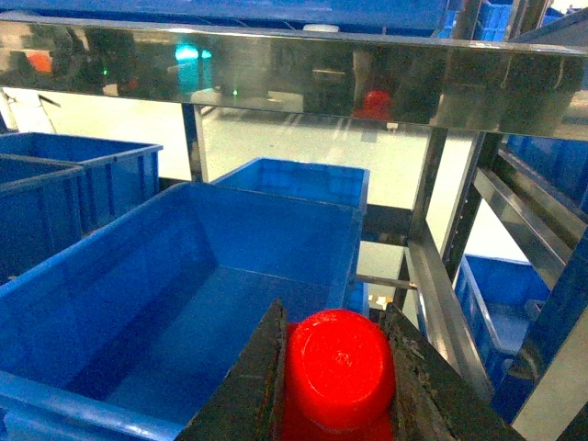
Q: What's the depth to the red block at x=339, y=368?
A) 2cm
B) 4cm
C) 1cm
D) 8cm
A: D
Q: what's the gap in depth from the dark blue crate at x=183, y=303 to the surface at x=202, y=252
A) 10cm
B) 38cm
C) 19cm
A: A
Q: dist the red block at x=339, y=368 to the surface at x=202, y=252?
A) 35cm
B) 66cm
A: B
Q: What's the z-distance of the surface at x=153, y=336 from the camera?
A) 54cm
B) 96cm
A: A
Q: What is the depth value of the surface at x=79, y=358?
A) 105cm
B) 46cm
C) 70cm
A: B
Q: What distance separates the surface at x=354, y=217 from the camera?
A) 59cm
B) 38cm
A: A
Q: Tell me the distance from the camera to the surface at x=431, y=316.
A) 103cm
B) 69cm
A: B
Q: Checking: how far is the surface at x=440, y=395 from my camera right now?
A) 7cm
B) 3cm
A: A
